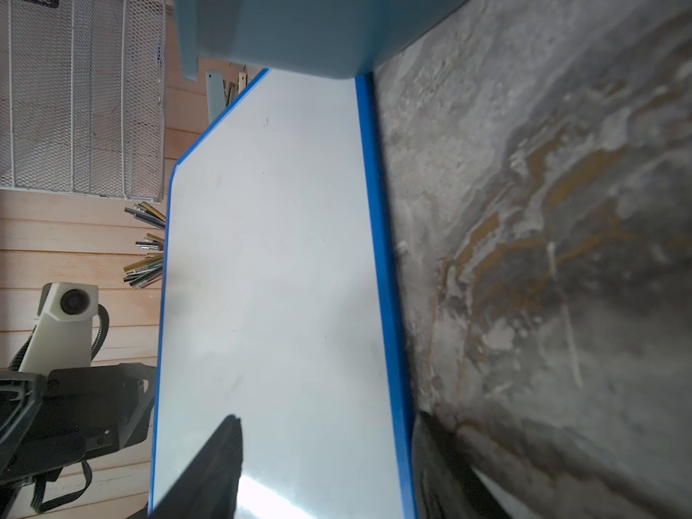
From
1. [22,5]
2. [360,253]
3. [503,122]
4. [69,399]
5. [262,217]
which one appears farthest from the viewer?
[22,5]

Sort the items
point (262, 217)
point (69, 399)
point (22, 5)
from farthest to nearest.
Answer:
point (22, 5) → point (69, 399) → point (262, 217)

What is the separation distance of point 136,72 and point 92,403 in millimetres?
479

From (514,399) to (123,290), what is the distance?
70.9 cm

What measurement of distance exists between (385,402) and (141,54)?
619mm

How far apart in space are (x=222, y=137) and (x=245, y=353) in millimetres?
139

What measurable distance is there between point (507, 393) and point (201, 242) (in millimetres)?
203

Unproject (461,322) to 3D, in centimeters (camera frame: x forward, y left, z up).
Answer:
(8.9, -3.2, -1.7)

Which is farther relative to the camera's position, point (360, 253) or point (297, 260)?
point (297, 260)

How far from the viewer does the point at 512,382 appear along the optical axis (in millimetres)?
75

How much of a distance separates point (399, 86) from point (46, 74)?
597 mm

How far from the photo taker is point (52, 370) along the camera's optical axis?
0.23m

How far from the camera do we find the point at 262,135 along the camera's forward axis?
0.17 meters

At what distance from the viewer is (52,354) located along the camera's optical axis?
0.23 m

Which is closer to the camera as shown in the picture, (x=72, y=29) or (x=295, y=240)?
(x=295, y=240)

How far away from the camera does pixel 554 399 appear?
0.218 feet

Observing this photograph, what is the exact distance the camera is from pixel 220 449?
76mm

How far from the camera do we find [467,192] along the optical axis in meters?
0.09

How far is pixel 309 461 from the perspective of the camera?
0.414 ft

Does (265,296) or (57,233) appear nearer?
(265,296)

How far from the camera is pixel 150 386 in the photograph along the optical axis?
0.27 meters

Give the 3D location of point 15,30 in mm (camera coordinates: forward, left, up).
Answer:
(409, 473, 307)

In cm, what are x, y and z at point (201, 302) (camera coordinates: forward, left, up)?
(20.3, 9.8, -2.7)
